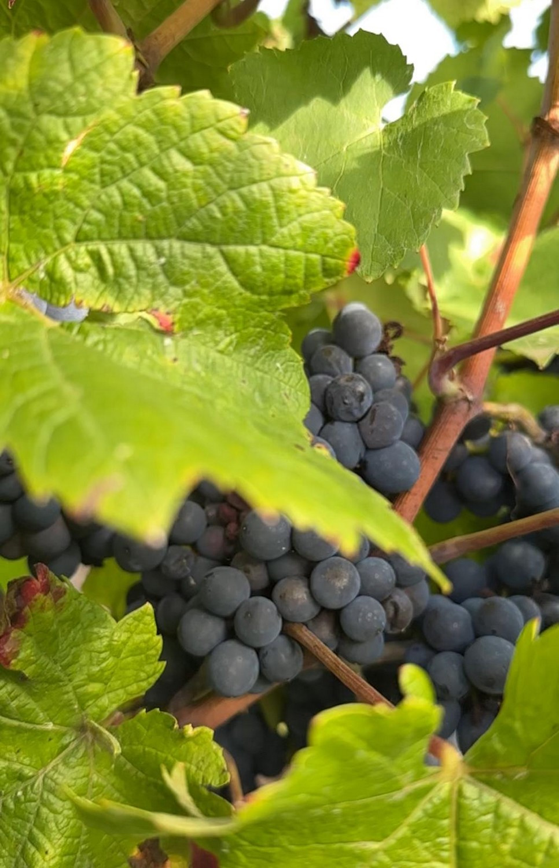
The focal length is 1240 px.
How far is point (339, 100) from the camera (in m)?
0.37
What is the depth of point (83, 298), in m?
0.29
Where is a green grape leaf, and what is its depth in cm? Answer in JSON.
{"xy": [357, 139], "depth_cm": 36.9}
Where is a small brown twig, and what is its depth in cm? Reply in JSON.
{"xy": [350, 676], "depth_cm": 32.6}
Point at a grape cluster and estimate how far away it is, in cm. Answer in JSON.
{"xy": [362, 401], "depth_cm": 35.1}
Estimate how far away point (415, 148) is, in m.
0.36
